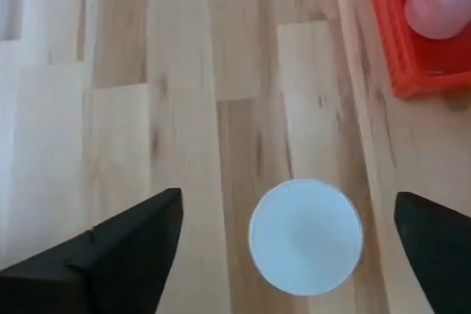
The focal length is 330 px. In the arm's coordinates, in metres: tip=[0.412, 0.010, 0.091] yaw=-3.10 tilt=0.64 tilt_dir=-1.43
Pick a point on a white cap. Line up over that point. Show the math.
White cap: at (306, 238)
Where the gripper would land: (294, 215)
Error right in the picture ≈ 0.005 m
Error up in the picture ≈ -0.009 m
Picture right, in the arm's axes = (cos(yaw), sin(yaw)) = (cos(-3.10), sin(-3.10)) = (-0.999, -0.042)
Picture up, in the arm's axes = (-sin(yaw), cos(yaw)) = (0.042, -0.999)
Move = error right * picture right + error up * picture up = 0.005 * (-0.999, -0.042) + (-0.009) * (0.042, -0.999) = (-0.005, 0.009) m
Target = tip + move = (0.412, 0.010) + (-0.005, 0.009) = (0.407, 0.019) m
Length of the move = sqrt((-0.005)^2 + 0.009^2) = 0.010 m
Lined up already (within 0.02 m)? 0.010 < 0.02, so yes
